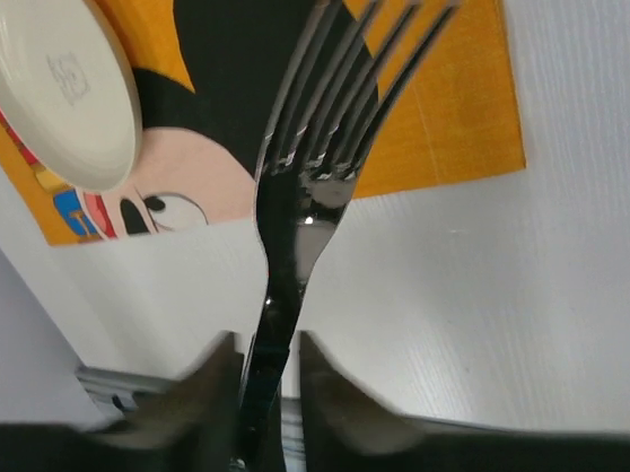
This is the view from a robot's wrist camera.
Q: If the gripper wants to steer clear of the fork near x=325, y=124, which way should it move laterally?
A: left
Q: Hey, can you tell whether the gripper is left or right of the plate near x=51, y=61 in this picture?
A: right
Q: Versus the fork near x=325, y=124, is the plate near x=51, y=61 closer or farther in camera depth?
A: farther
